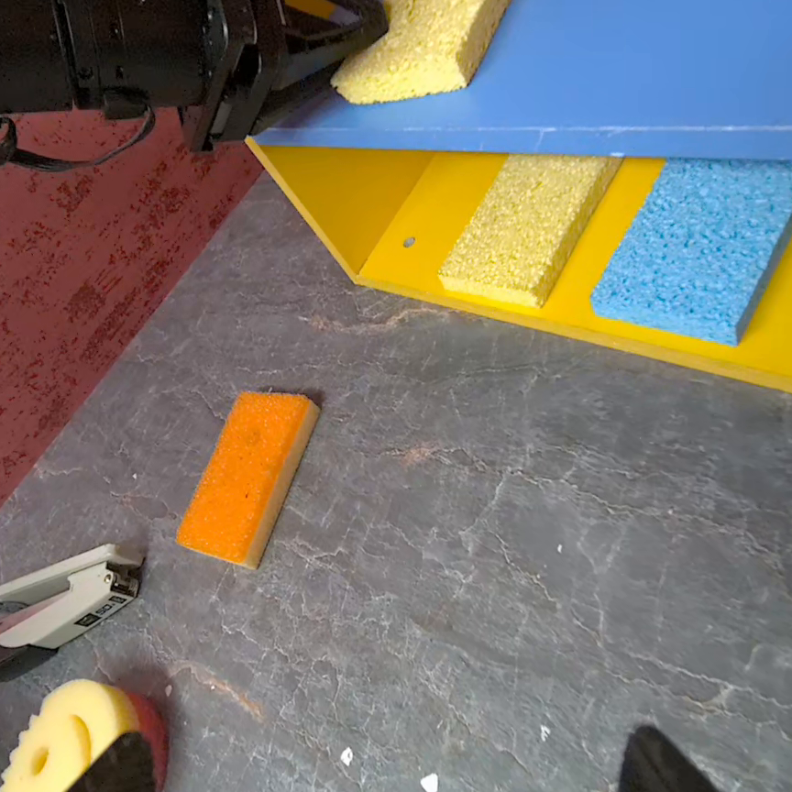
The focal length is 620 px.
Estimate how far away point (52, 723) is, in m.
0.38
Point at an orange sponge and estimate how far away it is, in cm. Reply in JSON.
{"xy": [232, 514], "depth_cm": 41.2}
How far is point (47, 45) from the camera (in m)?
0.24
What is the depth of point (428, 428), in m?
0.39
